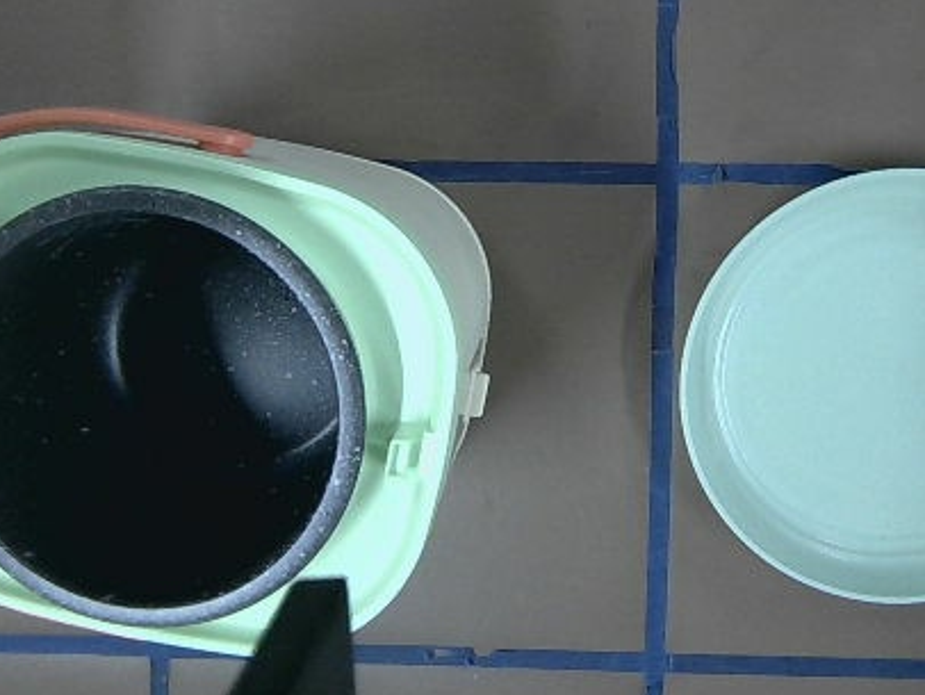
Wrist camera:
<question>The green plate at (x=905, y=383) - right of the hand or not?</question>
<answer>yes</answer>
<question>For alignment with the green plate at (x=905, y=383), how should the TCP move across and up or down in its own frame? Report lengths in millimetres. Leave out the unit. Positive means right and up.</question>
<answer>(134, -52)</answer>
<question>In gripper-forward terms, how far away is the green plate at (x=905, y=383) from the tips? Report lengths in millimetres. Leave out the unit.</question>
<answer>324</answer>
